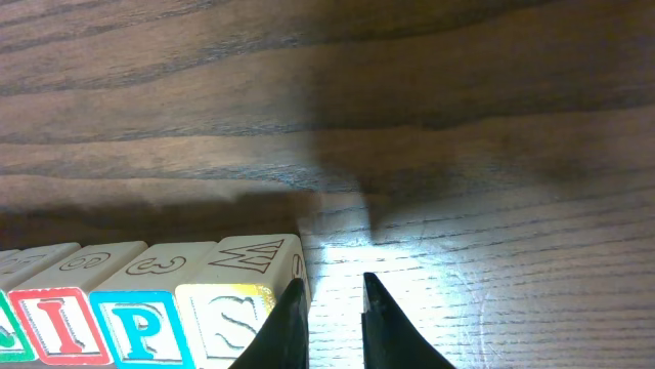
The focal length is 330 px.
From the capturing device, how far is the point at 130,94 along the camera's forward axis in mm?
110

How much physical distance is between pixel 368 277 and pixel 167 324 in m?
0.061

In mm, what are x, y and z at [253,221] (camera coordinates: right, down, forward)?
(-25, 14, 116)

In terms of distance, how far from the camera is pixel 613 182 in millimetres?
92

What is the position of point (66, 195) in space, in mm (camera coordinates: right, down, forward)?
(-100, 5, 127)

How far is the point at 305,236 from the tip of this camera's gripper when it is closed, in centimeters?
2.6

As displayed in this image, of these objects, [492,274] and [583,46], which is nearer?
[583,46]

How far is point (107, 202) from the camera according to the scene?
0.409 ft

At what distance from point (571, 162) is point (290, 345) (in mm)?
90

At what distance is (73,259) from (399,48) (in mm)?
133

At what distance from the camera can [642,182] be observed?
91 millimetres

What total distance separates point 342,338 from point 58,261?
0.354 feet

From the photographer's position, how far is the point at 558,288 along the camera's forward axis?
10.4cm

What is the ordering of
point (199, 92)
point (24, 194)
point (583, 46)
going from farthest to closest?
point (24, 194) → point (199, 92) → point (583, 46)

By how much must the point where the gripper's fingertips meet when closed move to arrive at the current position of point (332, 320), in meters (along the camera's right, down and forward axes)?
(0.003, 0.016, 0.028)

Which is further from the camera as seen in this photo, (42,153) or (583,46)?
(42,153)

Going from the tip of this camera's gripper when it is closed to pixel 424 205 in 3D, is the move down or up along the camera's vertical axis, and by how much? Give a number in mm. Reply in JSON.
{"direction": "up", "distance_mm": 28}

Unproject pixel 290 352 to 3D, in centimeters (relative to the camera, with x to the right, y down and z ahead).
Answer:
(-0.6, 3.1, 6.1)

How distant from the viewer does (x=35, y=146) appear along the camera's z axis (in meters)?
0.123

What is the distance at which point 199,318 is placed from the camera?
0.312ft

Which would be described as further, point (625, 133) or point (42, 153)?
point (42, 153)

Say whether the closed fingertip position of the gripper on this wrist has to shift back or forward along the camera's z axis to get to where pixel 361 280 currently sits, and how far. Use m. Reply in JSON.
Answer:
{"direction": "forward", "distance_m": 0.021}

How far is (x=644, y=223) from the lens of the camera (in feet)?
0.309

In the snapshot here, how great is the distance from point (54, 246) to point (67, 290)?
0.046 metres

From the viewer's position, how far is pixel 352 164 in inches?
4.10

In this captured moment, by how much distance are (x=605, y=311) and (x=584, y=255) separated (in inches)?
0.83

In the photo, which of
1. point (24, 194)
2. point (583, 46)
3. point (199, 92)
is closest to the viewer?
point (583, 46)
